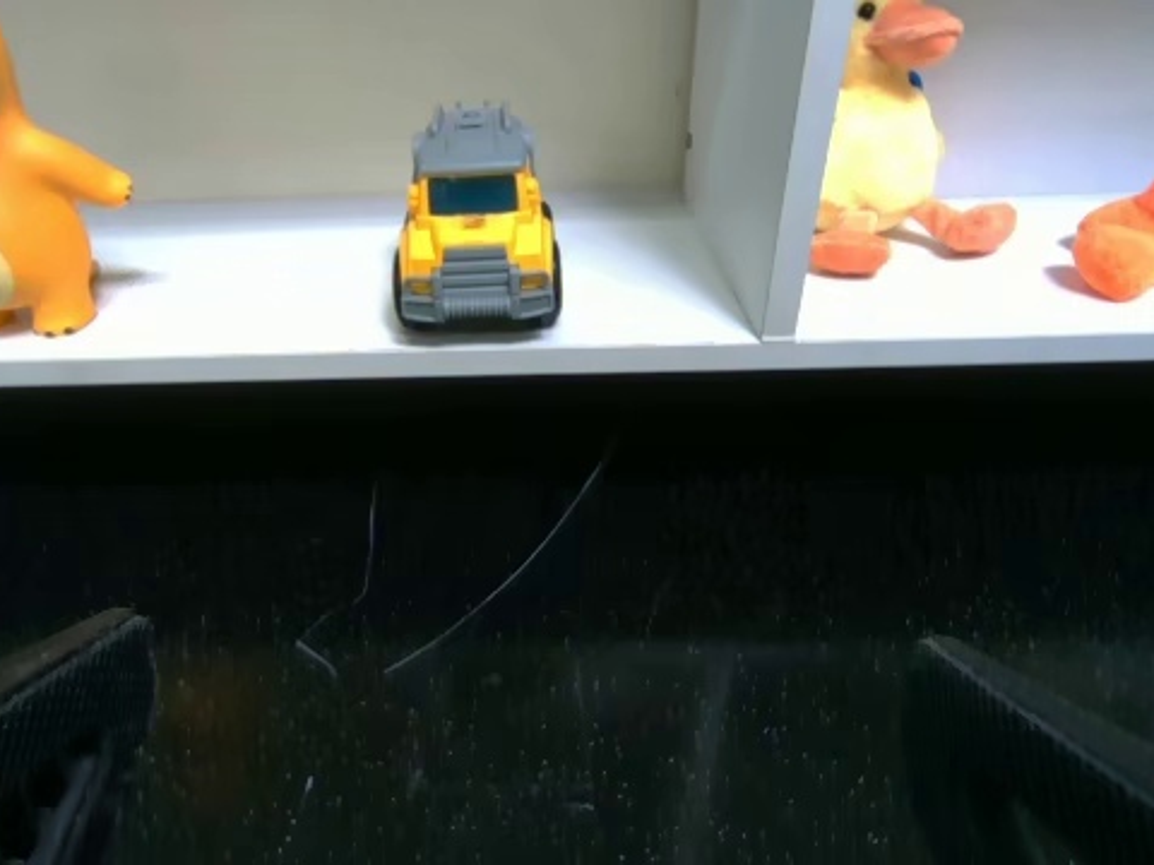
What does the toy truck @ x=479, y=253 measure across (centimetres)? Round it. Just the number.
5

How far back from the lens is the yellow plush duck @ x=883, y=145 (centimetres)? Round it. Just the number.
33

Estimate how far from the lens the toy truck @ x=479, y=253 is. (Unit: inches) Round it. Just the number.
11

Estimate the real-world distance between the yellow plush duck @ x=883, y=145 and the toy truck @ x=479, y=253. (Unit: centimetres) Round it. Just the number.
19

